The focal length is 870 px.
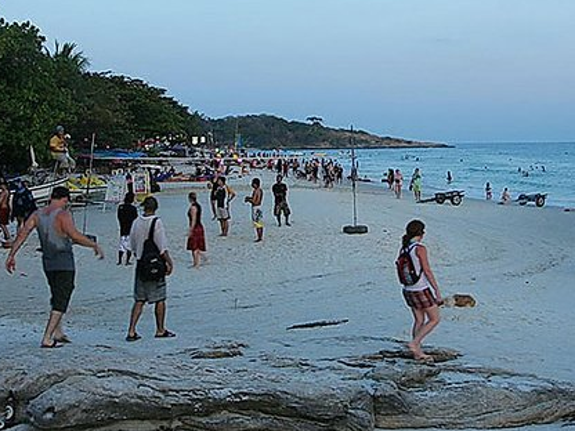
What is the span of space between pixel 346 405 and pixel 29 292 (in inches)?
336

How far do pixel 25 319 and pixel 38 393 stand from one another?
509cm

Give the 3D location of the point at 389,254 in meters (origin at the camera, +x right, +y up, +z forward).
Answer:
(2.19, -0.85, 18.55)

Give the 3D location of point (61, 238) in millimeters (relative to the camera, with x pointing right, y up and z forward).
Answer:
(-2152, -219, 8535)

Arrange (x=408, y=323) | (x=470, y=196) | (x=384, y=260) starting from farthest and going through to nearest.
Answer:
(x=470, y=196), (x=384, y=260), (x=408, y=323)

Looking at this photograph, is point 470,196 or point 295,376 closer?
point 295,376

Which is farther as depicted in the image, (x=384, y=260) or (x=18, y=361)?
(x=384, y=260)

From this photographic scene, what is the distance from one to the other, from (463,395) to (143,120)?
220 ft

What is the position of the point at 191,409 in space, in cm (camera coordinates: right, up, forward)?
(-65, -133, 603)

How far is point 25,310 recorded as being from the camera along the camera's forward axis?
12.1 metres

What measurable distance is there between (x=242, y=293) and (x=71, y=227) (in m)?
5.52

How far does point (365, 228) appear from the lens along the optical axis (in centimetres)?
2270

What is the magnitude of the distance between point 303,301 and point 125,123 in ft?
161

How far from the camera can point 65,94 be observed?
137 ft

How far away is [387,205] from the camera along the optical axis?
1483 inches

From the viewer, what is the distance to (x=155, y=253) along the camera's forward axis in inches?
371

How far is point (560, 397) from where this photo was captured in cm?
716

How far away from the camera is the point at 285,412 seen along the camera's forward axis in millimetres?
6149

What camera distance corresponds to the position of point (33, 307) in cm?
1235

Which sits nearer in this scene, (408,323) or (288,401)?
(288,401)

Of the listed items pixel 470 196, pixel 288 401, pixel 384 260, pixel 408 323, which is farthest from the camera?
pixel 470 196

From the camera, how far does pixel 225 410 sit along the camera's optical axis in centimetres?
611

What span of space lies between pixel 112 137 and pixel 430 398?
5459 cm
